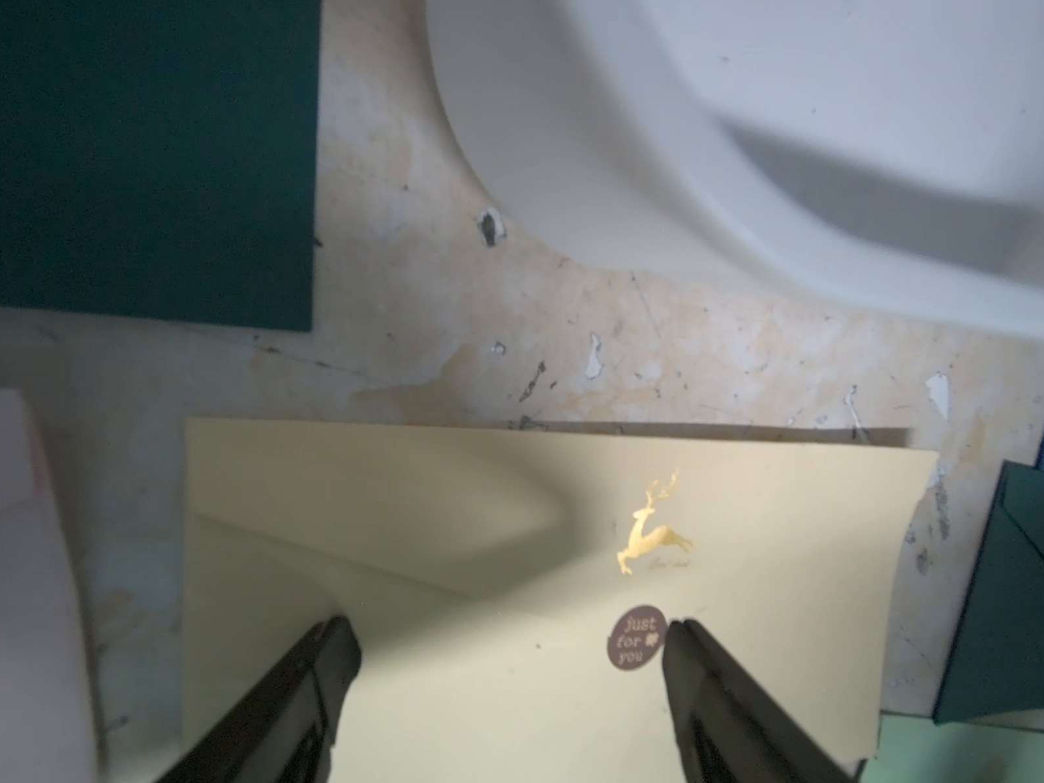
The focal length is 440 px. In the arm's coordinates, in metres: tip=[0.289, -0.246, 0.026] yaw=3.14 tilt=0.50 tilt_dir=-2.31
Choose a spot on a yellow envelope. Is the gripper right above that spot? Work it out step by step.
Yellow envelope: pixel (458, 536)
Where the gripper would land: (500, 611)
Gap right in the image ≈ -0.010 m
Gap up in the image ≈ 0.020 m
Image right, in the arm's axes = (cos(yaw), sin(yaw)) = (cos(3.14), sin(3.14)) = (-1.000, 0.002)
Image up, in the arm's axes = (-sin(yaw), cos(yaw)) = (-0.002, -1.000)
Move = gap right × image right + gap up × image up = -0.010 × (-1.000, 0.002) + 0.020 × (-0.002, -1.000) = (0.010, -0.020) m
New position = tip + move = (0.289, -0.246) + (0.010, -0.020) = (0.299, -0.266) m
Distance to move = √(0.010² + (-0.020)²) = 0.022 m
Lined up (within 0.02 m)? 0.022 ≥ 0.02, so no
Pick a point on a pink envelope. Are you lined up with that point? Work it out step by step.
Pink envelope: pixel (1, 719)
Where the gripper would land: (500, 611)
Gap right in the image ≈ -0.093 m
Gap up in the image ≈ -0.002 m
Image right, in the arm's axes = (cos(yaw), sin(yaw)) = (cos(3.14), sin(3.14)) = (-1.000, 0.002)
Image up, in the arm's axes = (-sin(yaw), cos(yaw)) = (-0.002, -1.000)
Move = gap right × image right + gap up × image up = -0.093 × (-1.000, 0.002) + (-0.002) × (-0.002, -1.000) = (0.093, 0.002) m
New position = tip + move = (0.289, -0.246) + (0.093, 0.002) = (0.382, -0.244) m
Distance to move = √(0.093² + 0.002²) = 0.093 m
Lined up (within 0.02 m)? 0.093 ≥ 0.02, so no
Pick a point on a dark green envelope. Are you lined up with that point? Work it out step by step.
Dark green envelope: pixel (114, 128)
Where the gripper would land: (500, 611)
Gap right in the image ≈ -0.067 m
Gap up in the image ≈ 0.095 m
Image right, in the arm's axes = (cos(yaw), sin(yaw)) = (cos(3.14), sin(3.14)) = (-1.000, 0.002)
Image up, in the arm's axes = (-sin(yaw), cos(yaw)) = (-0.002, -1.000)
Move = gap right × image right + gap up × image up = -0.067 × (-1.000, 0.002) + 0.095 × (-0.002, -1.000) = (0.067, -0.095) m
New position = tip + move = (0.289, -0.246) + (0.067, -0.095) = (0.356, -0.341) m
Distance to move = √(0.067² + (-0.095)²) = 0.116 m
Lined up (within 0.02 m)? 0.116 ≥ 0.02, so no
